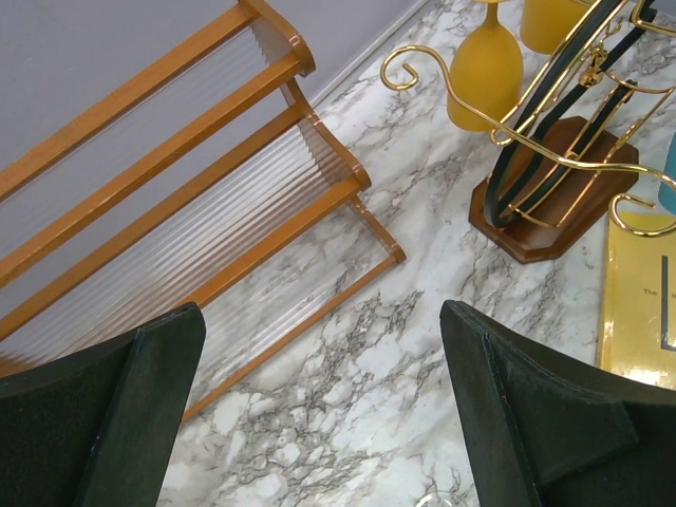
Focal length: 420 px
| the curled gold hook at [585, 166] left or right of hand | Right. |
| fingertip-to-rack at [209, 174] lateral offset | 14.3 cm to the left. |
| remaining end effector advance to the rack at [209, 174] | 30.0 cm. |
